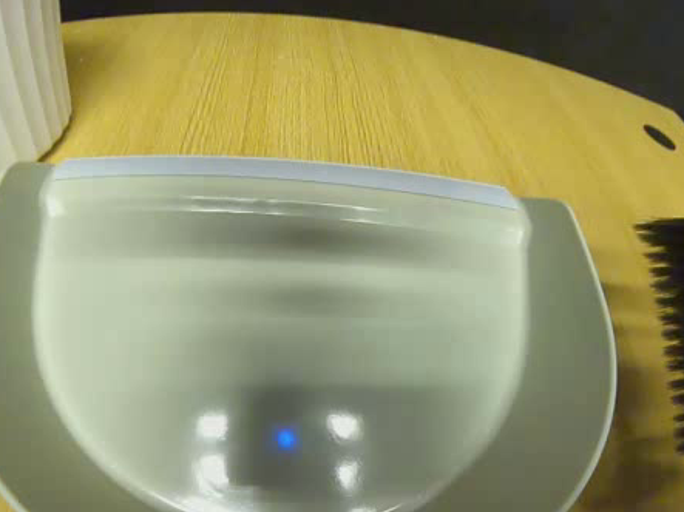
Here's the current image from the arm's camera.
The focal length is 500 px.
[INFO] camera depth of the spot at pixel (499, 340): 6.7 in
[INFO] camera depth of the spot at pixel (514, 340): 6.7 in
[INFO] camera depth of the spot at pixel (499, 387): 6.3 in
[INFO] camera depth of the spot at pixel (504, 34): 17.8 in
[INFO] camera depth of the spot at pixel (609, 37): 17.6 in
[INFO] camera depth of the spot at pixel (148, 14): 15.6 in
